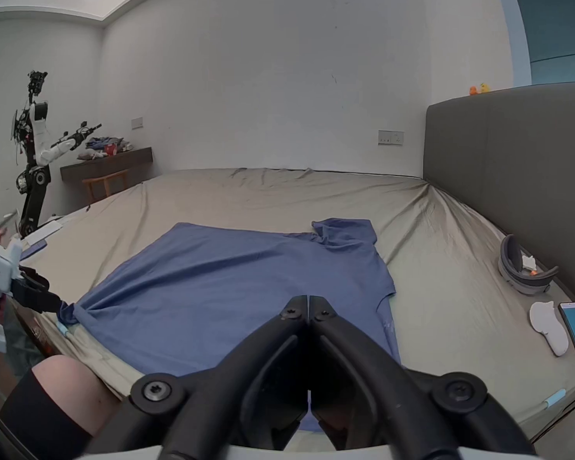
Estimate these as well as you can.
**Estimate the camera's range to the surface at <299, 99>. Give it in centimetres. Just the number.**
127.5

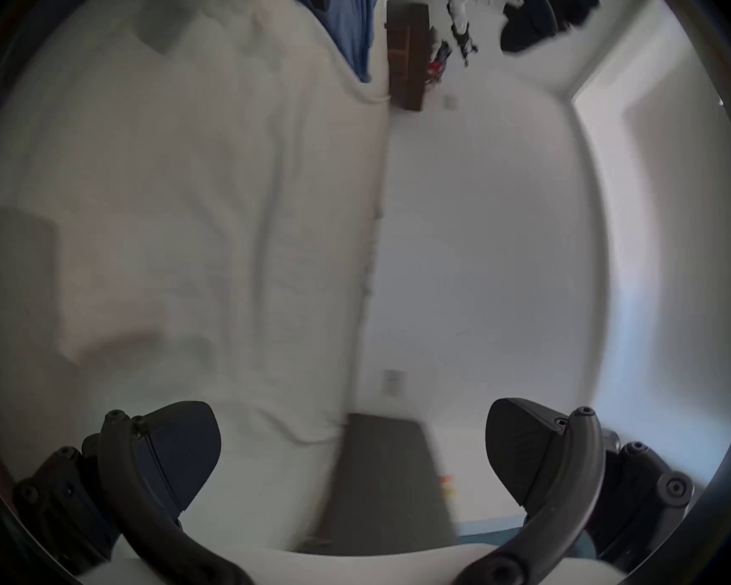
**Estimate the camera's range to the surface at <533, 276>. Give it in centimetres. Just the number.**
92.7

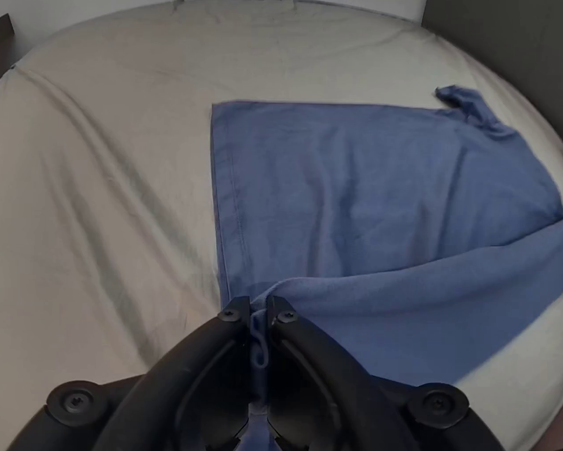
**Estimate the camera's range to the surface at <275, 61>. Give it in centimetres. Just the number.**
40.7

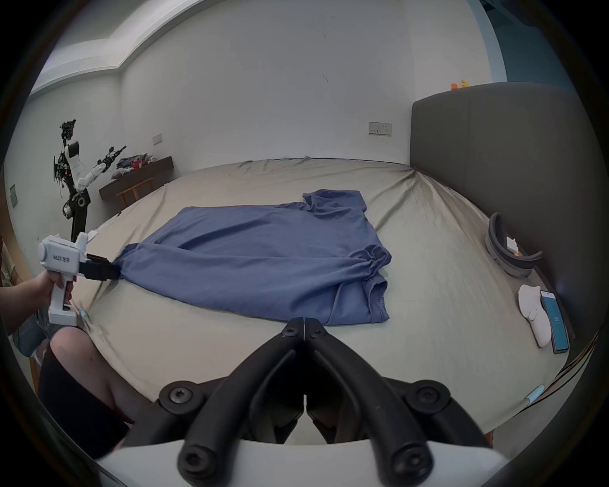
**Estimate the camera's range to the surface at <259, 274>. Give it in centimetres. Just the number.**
26.4

